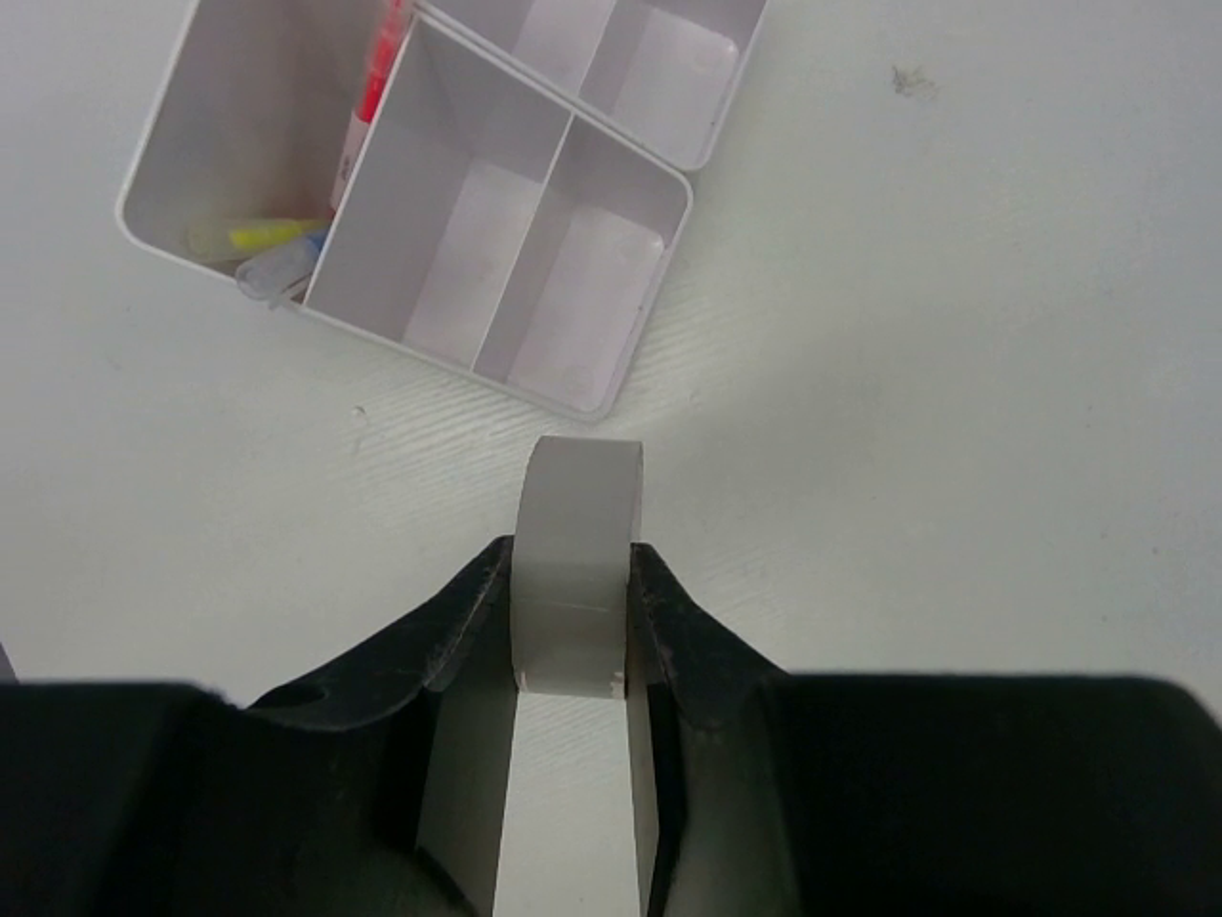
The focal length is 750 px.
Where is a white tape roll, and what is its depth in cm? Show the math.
Position in the image: (579, 514)
Opposite edges: (561, 694), (585, 440)
Apparent span = √((585 − 561)² + (694 − 440)²) = 255 px
Real span ≈ 4.8 cm
Depth = focal length × real span ÷ apparent span = 750 × 4.8 ÷ 255 = 14.1 cm
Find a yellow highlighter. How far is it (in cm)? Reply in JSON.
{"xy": [214, 239], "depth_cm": 22.2}
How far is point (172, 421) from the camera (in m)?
0.336
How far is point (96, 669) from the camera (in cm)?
34.2
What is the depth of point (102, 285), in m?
0.331
